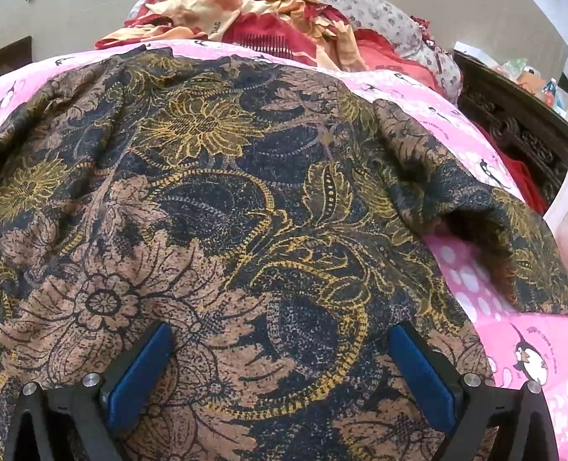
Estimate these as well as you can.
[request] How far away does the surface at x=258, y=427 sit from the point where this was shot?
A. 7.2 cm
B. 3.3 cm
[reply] A
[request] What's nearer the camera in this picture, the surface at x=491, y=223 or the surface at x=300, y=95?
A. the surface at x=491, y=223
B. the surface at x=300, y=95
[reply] A
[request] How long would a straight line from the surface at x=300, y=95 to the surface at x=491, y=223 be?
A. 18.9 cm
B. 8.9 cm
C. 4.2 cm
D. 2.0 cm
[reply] A
